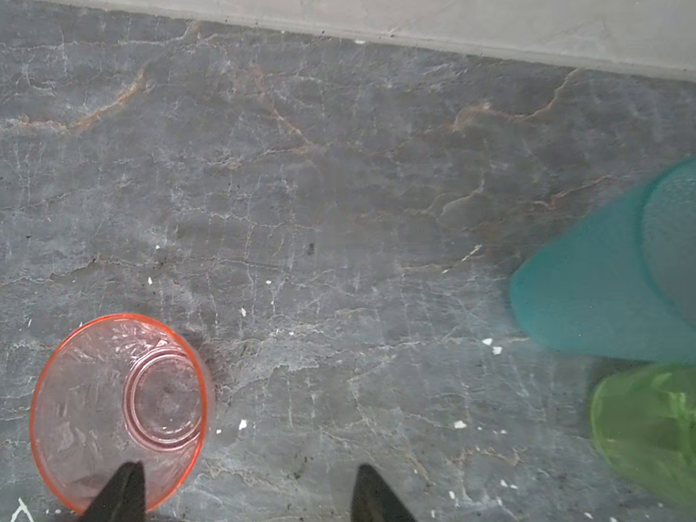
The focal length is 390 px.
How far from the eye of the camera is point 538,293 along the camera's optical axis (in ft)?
0.85

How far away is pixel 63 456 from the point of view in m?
0.16

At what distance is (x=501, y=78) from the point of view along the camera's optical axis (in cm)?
34.4

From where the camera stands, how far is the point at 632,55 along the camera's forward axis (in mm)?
362

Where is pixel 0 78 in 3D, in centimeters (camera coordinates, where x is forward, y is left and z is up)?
(27.6, 29.8, 15.0)

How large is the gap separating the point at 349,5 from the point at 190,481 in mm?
359

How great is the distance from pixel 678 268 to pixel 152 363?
269 mm

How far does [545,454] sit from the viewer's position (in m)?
0.28

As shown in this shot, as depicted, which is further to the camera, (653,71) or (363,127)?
(653,71)

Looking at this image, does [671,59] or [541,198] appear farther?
[671,59]

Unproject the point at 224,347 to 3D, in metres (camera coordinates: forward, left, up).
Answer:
(0.258, 0.086, -0.056)

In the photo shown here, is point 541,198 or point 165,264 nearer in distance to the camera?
point 165,264

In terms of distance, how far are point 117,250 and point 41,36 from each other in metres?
0.21

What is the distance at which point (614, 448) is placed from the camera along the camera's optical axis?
11.17 inches

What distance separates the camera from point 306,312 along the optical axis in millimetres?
274

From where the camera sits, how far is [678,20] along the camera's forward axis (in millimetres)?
349

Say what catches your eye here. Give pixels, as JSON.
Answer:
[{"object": "pink glass", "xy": [117, 410]}]

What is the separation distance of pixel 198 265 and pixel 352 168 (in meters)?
0.13
